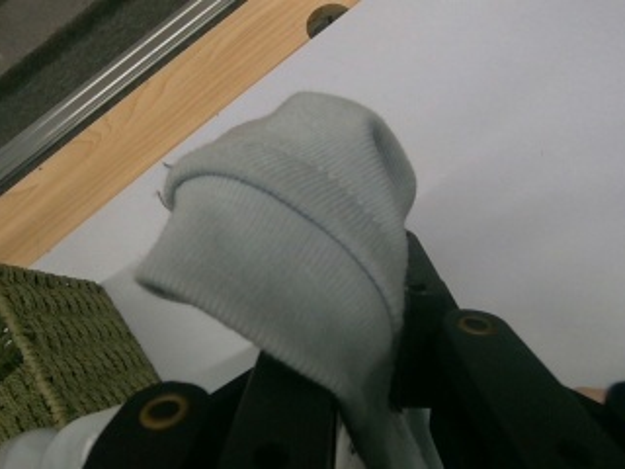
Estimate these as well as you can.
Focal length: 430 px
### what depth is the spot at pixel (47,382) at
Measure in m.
roughly 0.243 metres

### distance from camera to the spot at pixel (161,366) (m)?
roughly 0.352 metres

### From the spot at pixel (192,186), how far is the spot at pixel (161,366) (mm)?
roughly 318 millimetres

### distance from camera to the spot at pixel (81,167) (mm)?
roughly 425 millimetres

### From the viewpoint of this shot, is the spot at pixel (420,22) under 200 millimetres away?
no

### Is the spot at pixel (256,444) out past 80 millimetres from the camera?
no

